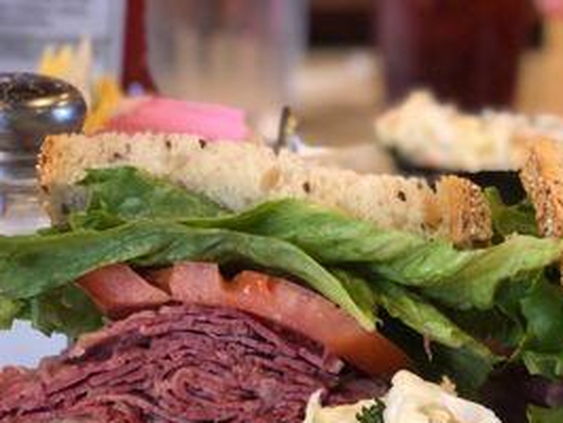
What length does the seeded rye bread located at (267, 180) have, in inches? Number only.
3.7

